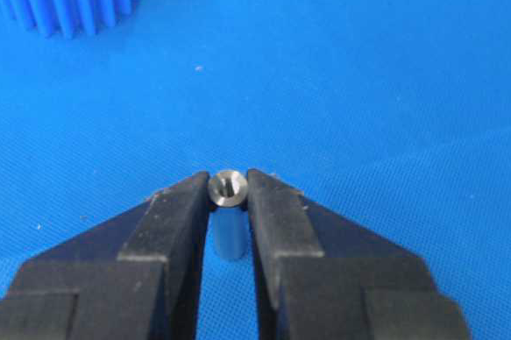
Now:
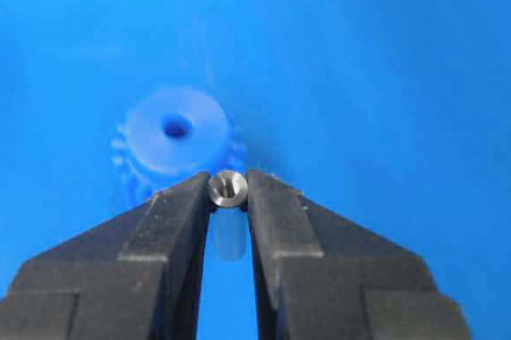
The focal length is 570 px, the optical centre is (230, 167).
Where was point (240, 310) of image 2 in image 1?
[143, 116]
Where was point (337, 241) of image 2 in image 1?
on the gripper
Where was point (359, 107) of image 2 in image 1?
out of view
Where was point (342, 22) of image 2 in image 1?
out of view
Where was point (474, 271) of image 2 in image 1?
[411, 65]
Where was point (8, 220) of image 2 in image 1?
out of view
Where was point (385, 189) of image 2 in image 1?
out of view
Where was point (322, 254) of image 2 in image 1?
on the gripper
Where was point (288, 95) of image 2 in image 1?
out of view
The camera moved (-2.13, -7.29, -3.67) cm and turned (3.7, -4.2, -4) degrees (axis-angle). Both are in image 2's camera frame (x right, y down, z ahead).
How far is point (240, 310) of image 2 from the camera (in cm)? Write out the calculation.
Match in image 1: (143, 116)
Lens distortion: small
With the camera's turn undone = (143, 116) rotated by (-3.7, 4.2, 4) degrees = (188, 149)
Shift in y = 149 - 310 = -161 px
Pixels from centre = 149 - 167 = -18 px
Depth = (focal length * move down - pixels from centre * move ahead) / shift = (570 * (-7.29) - (-18) * (-3.67)) / (-161) = (-4155.3 - 66.06) / (-161) = -4221.36 / (-161) = 26.2 cm
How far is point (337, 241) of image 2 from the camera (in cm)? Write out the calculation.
Match in image 1: it moves with the camera, so can't triangulate
Depth by eye: about 9.4 cm
